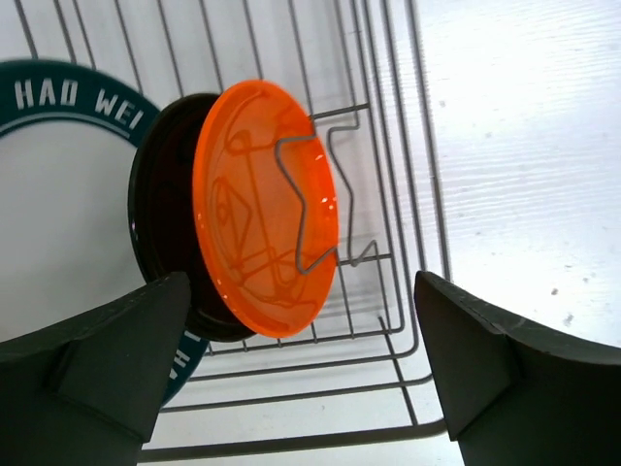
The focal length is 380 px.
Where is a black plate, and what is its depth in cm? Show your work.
Position in the image: (160, 228)
Edges: (166, 106), (198, 335)
Size in pixels = sqrt((198 - 166)^2 + (335 - 106)^2) = 231 px
Physical size: about 12.0 cm
Distance from the camera = focal length * physical size / size in pixels = 380 * 12.0 / 231 = 19.7 cm
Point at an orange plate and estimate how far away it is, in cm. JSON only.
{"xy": [262, 209], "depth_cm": 21.4}
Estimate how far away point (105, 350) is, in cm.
9.0
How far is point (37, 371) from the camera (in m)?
0.068
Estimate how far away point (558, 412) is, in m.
0.061
